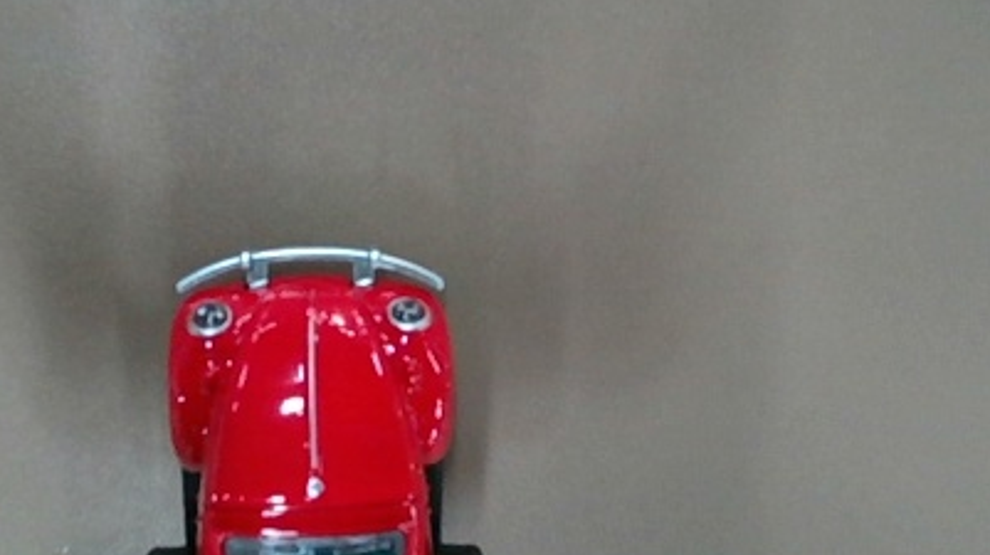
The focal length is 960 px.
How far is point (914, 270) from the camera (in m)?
0.172
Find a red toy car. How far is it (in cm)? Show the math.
Location: (309, 373)
Edge pixels: (196, 532), (435, 532)
Span in pixels = 435 - 196 = 239 px
Actual span ~ 3.4 cm
Depth = focal length * actual span / span in pixels = 960 * 3.4 / 239 = 13.7 cm
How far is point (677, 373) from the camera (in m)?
0.172
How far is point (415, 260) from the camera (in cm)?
16.5
